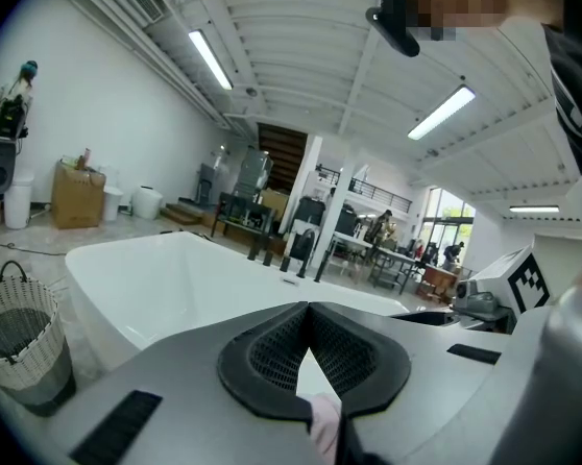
**Question:** Range to the spot at (245, 99) in m? Digits only.
**Answer:** 2.75

**Question:** I'm trying to tell which is farther from the camera, the spot at (174, 267) or the spot at (296, 166).
**Answer:** spot at (296, 166)

**Question:** the spot at (275, 184) vs the spot at (443, 272), which is further away
**Answer:** spot at (275, 184)

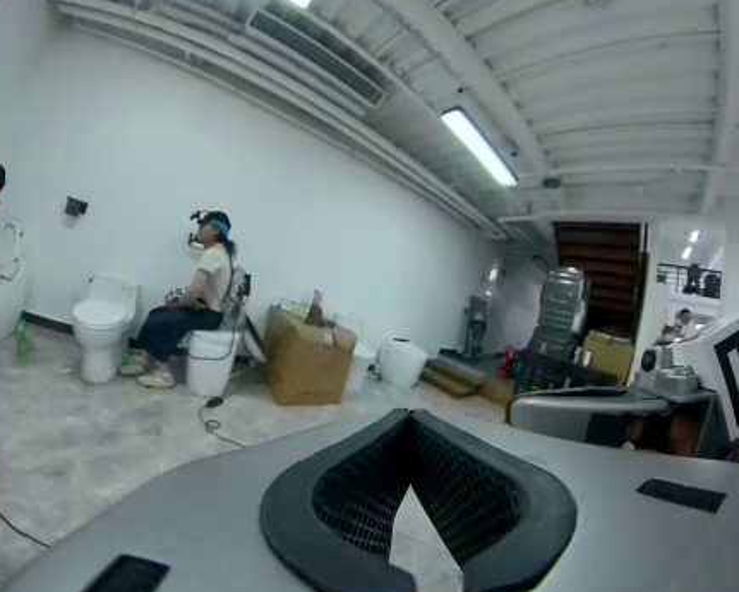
**Question:** Range to the spot at (386, 155) in m? Digits only.
**Answer:** 2.58

**Question:** I'm trying to tell which is farther from the camera, the spot at (614, 119) or the spot at (554, 277).
**Answer:** spot at (554, 277)

**Question:** the spot at (434, 144) vs the spot at (539, 364), which is further away
**Answer:** spot at (434, 144)

